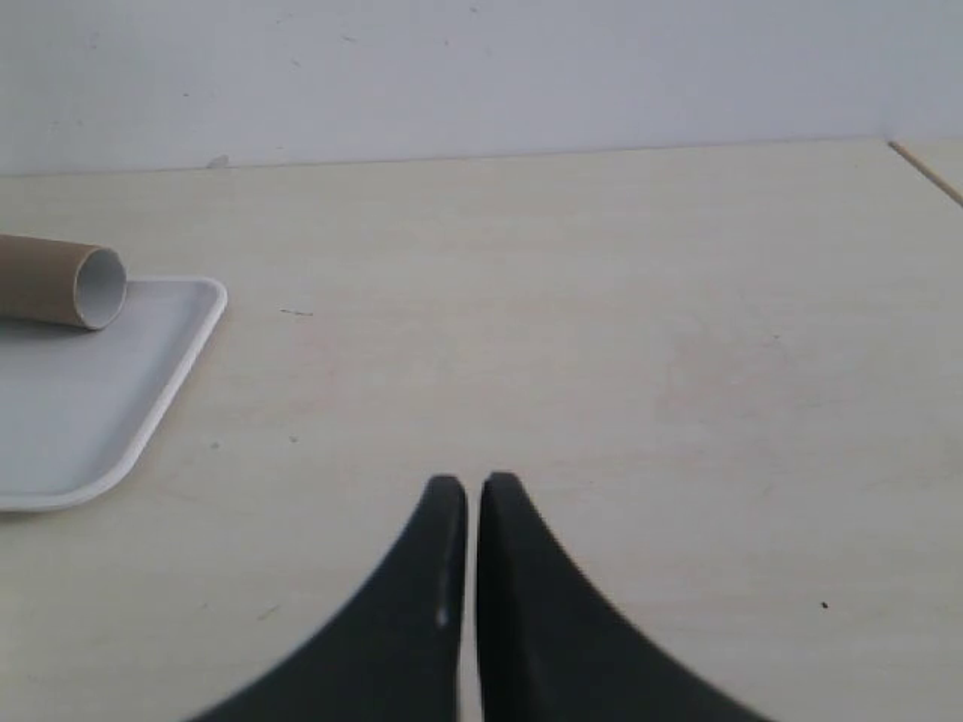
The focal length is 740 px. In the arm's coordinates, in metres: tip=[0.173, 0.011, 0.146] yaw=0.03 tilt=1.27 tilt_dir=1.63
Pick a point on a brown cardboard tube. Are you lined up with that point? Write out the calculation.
Brown cardboard tube: at (54, 282)
Going straight down, the gripper lands: below the image
Error right in the image ≈ -0.256 m
Error up in the image ≈ 0.293 m
Image right, in the arm's axes = (cos(yaw), sin(yaw)) = (cos(0.03), sin(0.03)) = (1.000, 0.030)
Image up, in the arm's axes = (-sin(yaw), cos(yaw)) = (-0.030, 1.000)
Move = error right × image right + error up × image up = -0.256 × (1.000, 0.030) + 0.293 × (-0.030, 1.000) = (-0.265, 0.285) m
Target = tip + move = (0.173, 0.011) + (-0.265, 0.285) = (-0.092, 0.296) m
Distance to move = √((-0.265)² + 0.285²) = 0.389 m
Lined up (within 0.02 m)? 0.389 ≥ 0.02, so no
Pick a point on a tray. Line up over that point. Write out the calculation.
Tray: at (85, 397)
Going straight down, the gripper lands: below the image
Error right in the image ≈ -0.227 m
Error up in the image ≈ 0.231 m
Image right, in the arm's axes = (cos(yaw), sin(yaw)) = (cos(0.03), sin(0.03)) = (1.000, 0.030)
Image up, in the arm's axes = (-sin(yaw), cos(yaw)) = (-0.030, 1.000)
Move = error right × image right + error up × image up = -0.227 × (1.000, 0.030) + 0.231 × (-0.030, 1.000) = (-0.234, 0.224) m
Target = tip + move = (0.173, 0.011) + (-0.234, 0.224) = (-0.061, 0.235) m
Distance to move = √((-0.234)² + 0.224²) = 0.324 m
Lined up before the move (within 0.02 m)? 0.324 ≥ 0.02, so no
